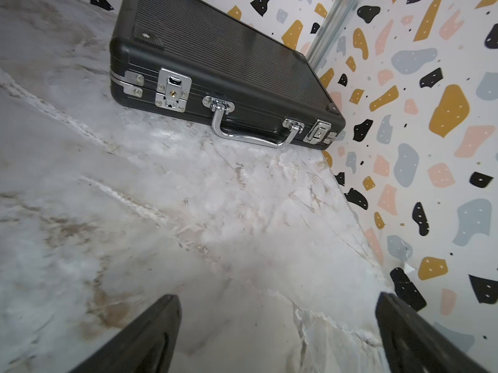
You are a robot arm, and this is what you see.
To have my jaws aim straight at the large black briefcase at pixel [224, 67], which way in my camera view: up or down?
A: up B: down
A
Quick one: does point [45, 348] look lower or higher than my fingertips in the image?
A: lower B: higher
A
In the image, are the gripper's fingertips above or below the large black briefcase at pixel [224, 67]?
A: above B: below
B
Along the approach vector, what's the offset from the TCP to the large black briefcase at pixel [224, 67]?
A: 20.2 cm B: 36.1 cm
A
